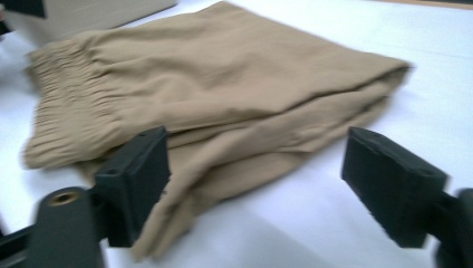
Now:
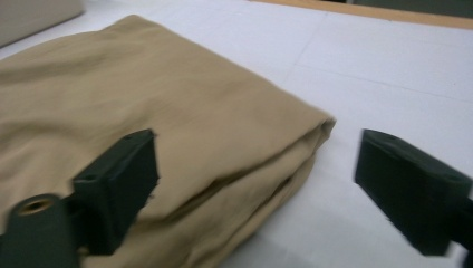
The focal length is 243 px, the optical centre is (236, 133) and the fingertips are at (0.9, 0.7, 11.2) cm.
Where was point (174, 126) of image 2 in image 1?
[265, 71]
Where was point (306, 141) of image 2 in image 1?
[385, 81]
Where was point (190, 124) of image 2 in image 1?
[279, 70]
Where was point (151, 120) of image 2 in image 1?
[249, 67]
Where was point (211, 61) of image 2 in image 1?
[293, 33]
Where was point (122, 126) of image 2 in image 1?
[228, 69]
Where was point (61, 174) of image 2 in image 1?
[186, 95]
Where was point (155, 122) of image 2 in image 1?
[253, 69]
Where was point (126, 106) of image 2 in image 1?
[229, 58]
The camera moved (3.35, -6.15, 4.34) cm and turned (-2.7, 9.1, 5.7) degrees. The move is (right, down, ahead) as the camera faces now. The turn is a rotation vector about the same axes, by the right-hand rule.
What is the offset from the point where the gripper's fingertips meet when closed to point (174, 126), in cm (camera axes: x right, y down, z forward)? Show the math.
Same point in image 1: (265, 71)
Lens distortion: small
Corrected for the turn = (265, 71) rotated by (2.7, -9.1, -5.7) degrees = (220, 58)
Parallax in y = 58 − 126 = -68 px
Pixels from centre = 58 − 133 = -75 px
Depth = (focal length × move down − pixels from centre × move ahead) / parallax = (243 × (-6.15) − (-75) × 4.34) / (-68) = (-1494.45 − (-325.5)) / (-68) = -1168.95 / (-68) = 17.2 cm
Right of the camera = (x − centre x) × depth / focal length = (174 − 236) × 17.2 / 243 = -4.4 cm
Down from the camera = (y − centre y) × depth / focal length = (126 − 133) × 17.2 / 243 = -0.5 cm
From the fingertips = (right, down, depth) − fingertips = (-4.4, -0.5, 17.2) − (0.9, 0.7, 11.2) = (-5.3, -1.2, 6.0) cm
Would the fingertips close on that exact spot? no
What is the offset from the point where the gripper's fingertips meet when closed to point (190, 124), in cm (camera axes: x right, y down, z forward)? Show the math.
Same point in image 1: (279, 70)
Lens distortion: small
Corrected for the turn = (279, 70) rotated by (2.7, -9.1, -5.7) degrees = (233, 56)
Parallax in y = 56 − 124 = -68 px
Pixels from centre = 56 − 133 = -77 px
Depth = (focal length × move down − pixels from centre × move ahead) / parallax = (243 × (-6.15) − (-77) × 4.34) / (-68) = (-1494.45 − (-334.18)) / (-68) = -1160.27 / (-68) = 17.1 cm
Right of the camera = (x − centre x) × depth / focal length = (190 − 236) × 17.1 / 243 = -3.2 cm
Down from the camera = (y − centre y) × depth / focal length = (124 − 133) × 17.1 / 243 = -0.6 cm
From the fingertips = (right, down, depth) − fingertips = (-3.2, -0.6, 17.1) − (0.9, 0.7, 11.2) = (-4.1, -1.3, 5.9) cm
Would the fingertips close on that exact spot? no
